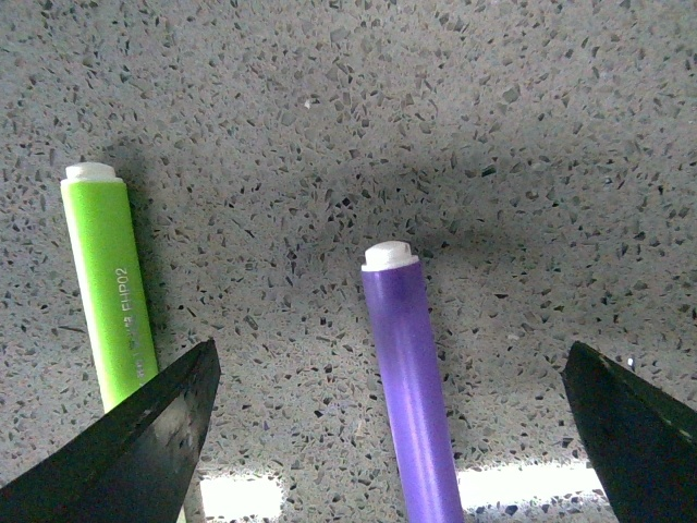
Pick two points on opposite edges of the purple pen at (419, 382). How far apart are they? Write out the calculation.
Physical span ≈ 1.5 cm
Edge pixels: (383, 388), (440, 379)
Apparent span = √((440 − 383)² + (388 − 379)²) = 58 px
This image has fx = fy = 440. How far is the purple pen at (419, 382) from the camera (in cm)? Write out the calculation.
Distance = focal length × physical span ÷ apparent span = 440 × 1.5 ÷ 58 = 11.4 cm
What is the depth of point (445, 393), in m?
0.122
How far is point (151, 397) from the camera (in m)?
0.076
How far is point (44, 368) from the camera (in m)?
0.133
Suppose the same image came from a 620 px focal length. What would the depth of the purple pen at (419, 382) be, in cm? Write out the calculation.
Distance = focal length × physical span ÷ apparent span = 620 × 1.5 ÷ 58 = 16.0 cm
